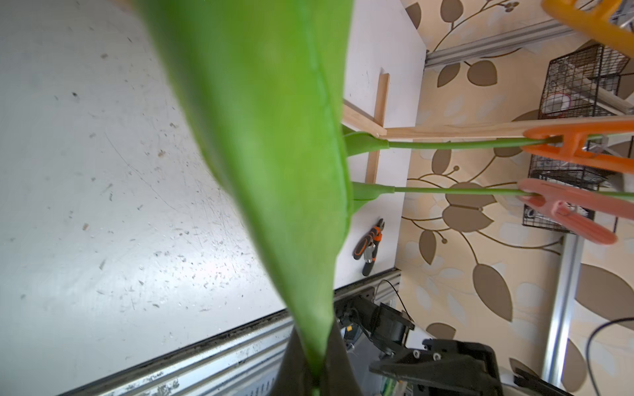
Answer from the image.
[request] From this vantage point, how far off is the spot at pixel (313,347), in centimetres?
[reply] 7.2 cm.
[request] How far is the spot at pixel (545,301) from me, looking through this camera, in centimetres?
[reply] 58.4 cm.
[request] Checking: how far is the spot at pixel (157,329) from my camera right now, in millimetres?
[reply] 267 mm.
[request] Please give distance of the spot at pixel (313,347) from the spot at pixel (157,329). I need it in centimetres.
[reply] 29.3 cm.
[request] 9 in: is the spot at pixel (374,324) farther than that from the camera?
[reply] Yes.
